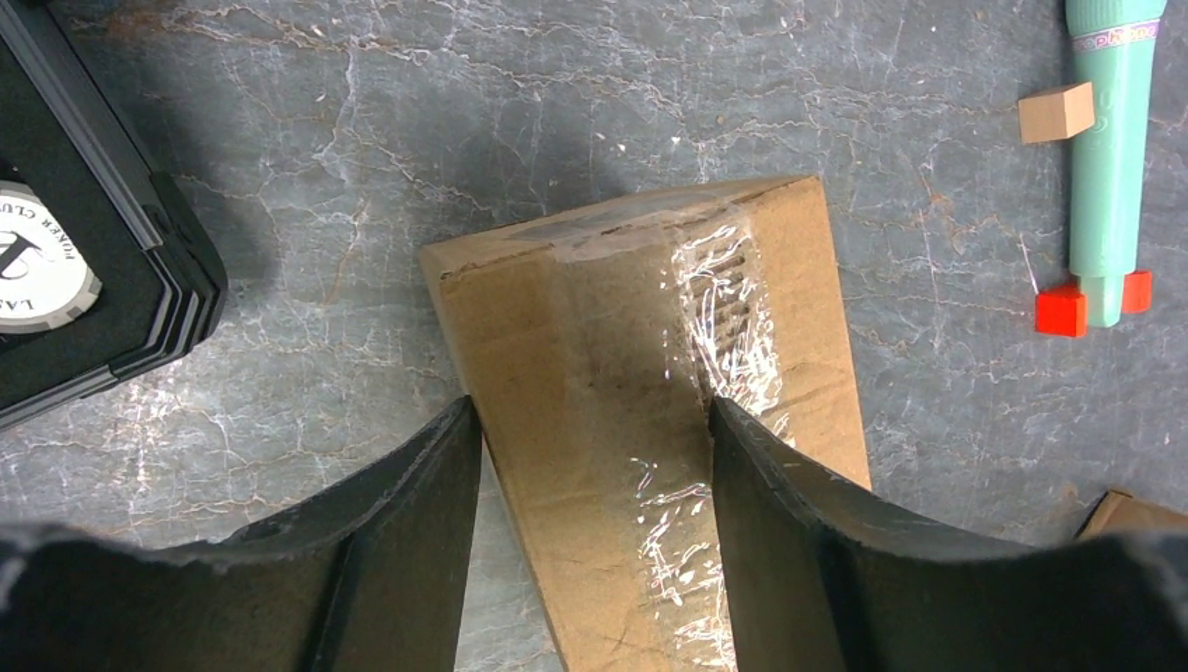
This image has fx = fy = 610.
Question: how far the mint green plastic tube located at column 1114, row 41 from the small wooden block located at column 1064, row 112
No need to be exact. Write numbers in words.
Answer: Forty-six millimetres

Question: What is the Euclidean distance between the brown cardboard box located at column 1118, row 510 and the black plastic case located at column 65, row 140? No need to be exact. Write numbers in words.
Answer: Six hundred eight millimetres

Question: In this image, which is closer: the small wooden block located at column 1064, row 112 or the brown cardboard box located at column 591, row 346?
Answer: The brown cardboard box

